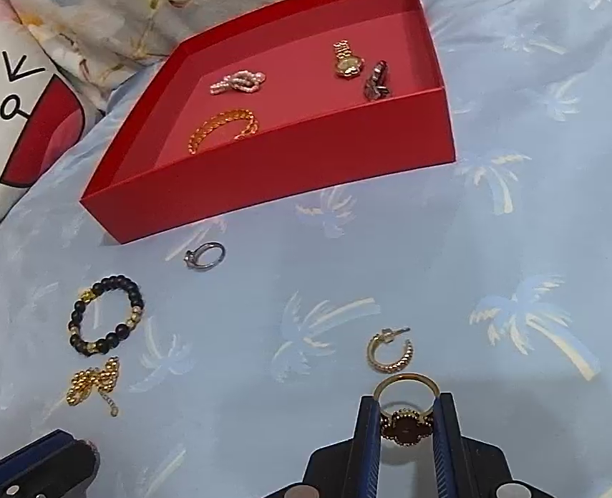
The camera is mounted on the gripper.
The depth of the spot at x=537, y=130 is 225 mm.
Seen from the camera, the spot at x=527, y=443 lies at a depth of 121 mm.
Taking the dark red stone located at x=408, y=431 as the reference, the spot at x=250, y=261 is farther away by 123 mm.
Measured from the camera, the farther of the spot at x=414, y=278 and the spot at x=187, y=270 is the spot at x=187, y=270.
